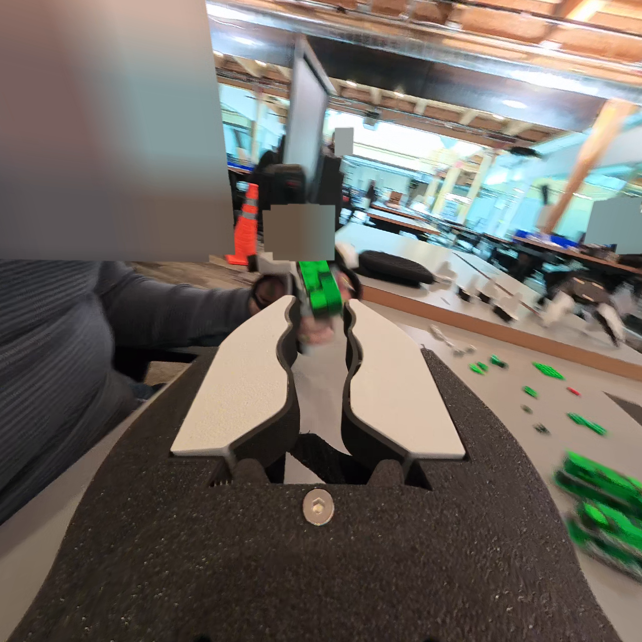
Find the real distance, not the image one, between the spot at pixel (514, 332) and the spot at pixel (417, 36).
1: 478 cm
2: 1939 cm
3: 762 cm
4: 1215 cm
Answer: 1
Say which is more distant from the camera: the spot at pixel (103, 641) or the spot at pixel (402, 333).
1: the spot at pixel (103, 641)
2: the spot at pixel (402, 333)
Answer: 2
Please tell me the depth of the spot at pixel (514, 332) as seen from the camera.
1: 26 cm
2: 52 cm
Answer: 2
How far off is the spot at pixel (417, 36) from whoever took this picture?
1: 90 cm
2: 220 cm
3: 140 cm
4: 345 cm
Answer: 4
how far is the spot at pixel (602, 362) from the spot at pixel (440, 33) in real life
1: 489 cm
2: 252 cm
Answer: 1
distance camera the spot at pixel (440, 33)
1: 346 cm
2: 734 cm
3: 163 cm
Answer: 1
